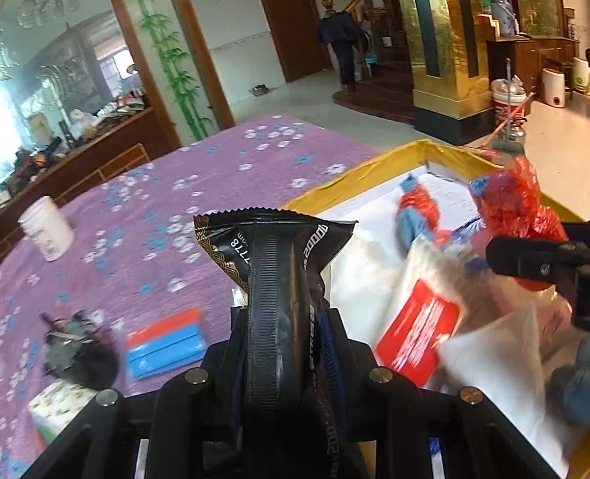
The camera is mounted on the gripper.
How much farther than the black packet @ column 278, row 281 is point column 442, row 20 from the camera? In inches, please. Write numbers in words.
forty-nine inches

How much farther than point column 440, row 413 is point column 167, row 146 from the camera? In inches, please. Write numbers in words.
forty-two inches

How much farther than point column 479, row 320 is point column 492, row 69 from the camera? In inches, please. Write numbers in words.
fifty-seven inches

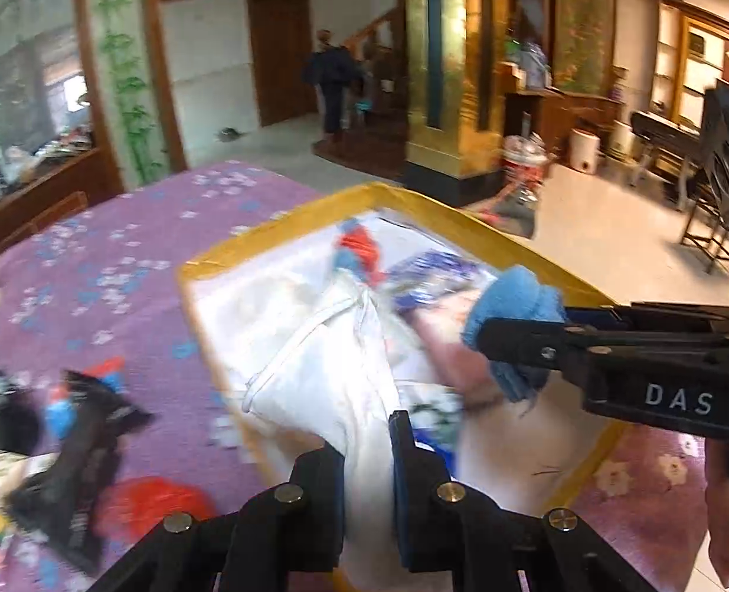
How much farther than the towel @ column 512, row 301 is point column 499, row 398 from the camera? In inches, please. Write numbers in words.
two inches

How much farther than the red bag @ column 151, row 503 is the yellow tray @ column 277, row 235 from the camera? In inches, please. Write numbers in words.
eight inches

